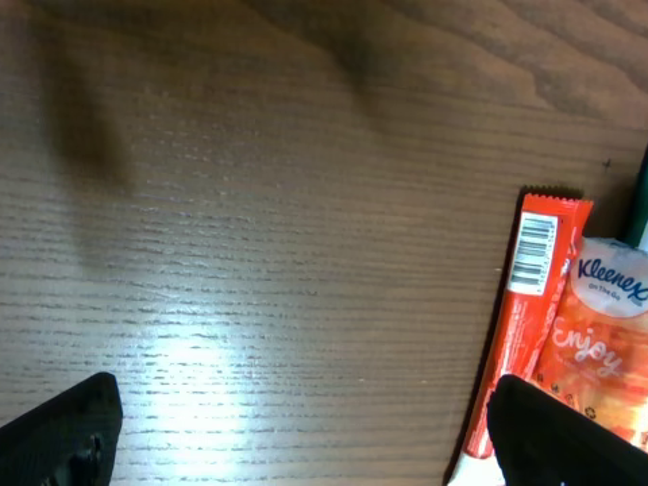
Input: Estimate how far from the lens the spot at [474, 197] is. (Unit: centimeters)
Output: It's roughly 17.5 centimeters from the lens.
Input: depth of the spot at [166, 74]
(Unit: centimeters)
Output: It's about 12.7 centimeters away.
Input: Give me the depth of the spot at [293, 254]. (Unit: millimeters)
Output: I'd say 158 millimeters.
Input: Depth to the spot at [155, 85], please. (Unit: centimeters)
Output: Estimated at 12.7 centimeters.
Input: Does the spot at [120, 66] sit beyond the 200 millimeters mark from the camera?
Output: no
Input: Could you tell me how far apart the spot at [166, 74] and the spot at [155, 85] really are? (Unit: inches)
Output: The distance is about 0.2 inches.
